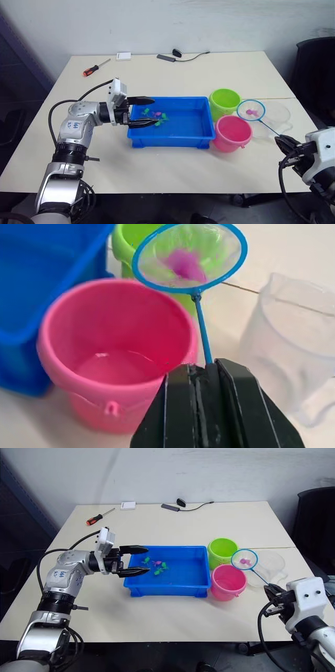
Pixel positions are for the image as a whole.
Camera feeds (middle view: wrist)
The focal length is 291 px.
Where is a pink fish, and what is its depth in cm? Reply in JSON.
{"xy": [183, 262], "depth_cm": 20.3}
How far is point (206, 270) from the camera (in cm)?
19.6
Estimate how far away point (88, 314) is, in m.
0.239
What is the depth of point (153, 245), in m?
0.207
